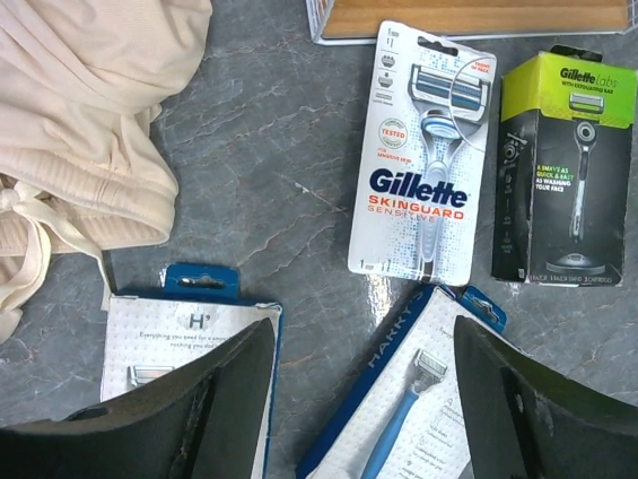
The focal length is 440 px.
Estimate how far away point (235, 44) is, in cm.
33.1
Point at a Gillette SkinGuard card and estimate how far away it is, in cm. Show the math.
Location: (430, 98)
Edges: (407, 278), (439, 37)
Apparent size = sqrt((439 - 407)^2 + (278 - 37)^2) = 243 px
Real size ≈ 19.6 cm
Depth = focal length * real size / apparent size = 440 * 19.6 / 243 = 35.5 cm
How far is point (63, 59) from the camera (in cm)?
25.2
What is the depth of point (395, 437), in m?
0.349
